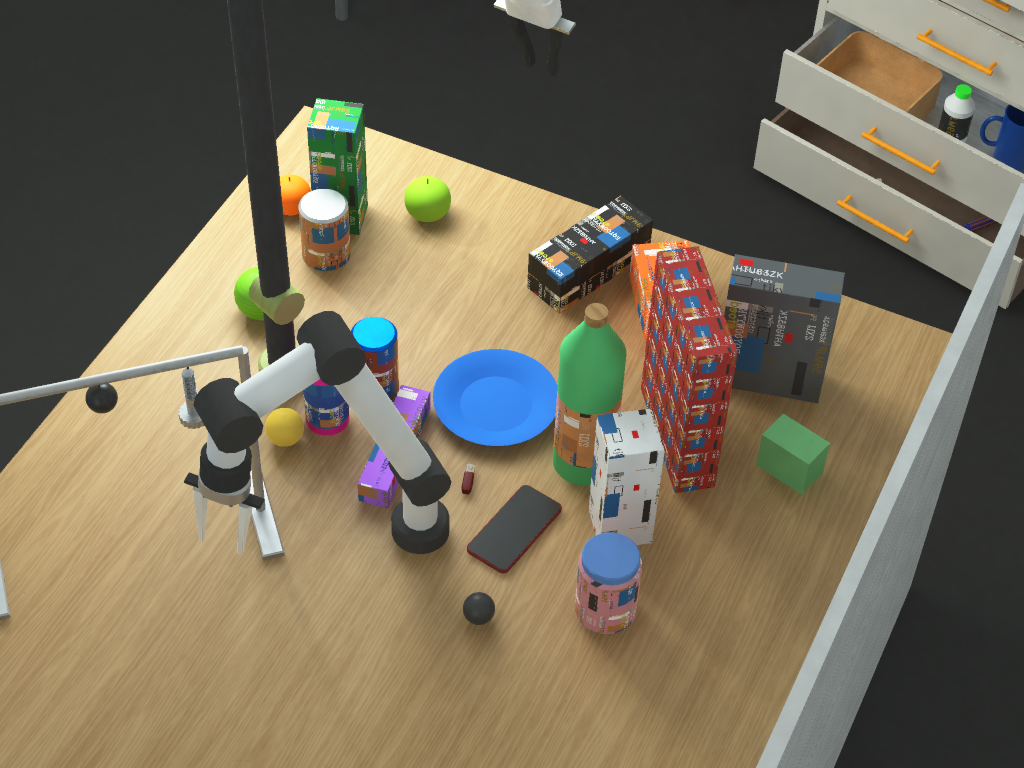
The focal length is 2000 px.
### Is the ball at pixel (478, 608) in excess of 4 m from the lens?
no

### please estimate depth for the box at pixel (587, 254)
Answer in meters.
2.97

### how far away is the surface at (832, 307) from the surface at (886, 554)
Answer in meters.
0.37

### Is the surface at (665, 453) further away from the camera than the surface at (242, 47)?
yes

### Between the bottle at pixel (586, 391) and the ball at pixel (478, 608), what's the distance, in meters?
0.32

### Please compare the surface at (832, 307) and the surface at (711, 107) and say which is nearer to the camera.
surface at (832, 307)

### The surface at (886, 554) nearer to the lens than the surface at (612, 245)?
yes

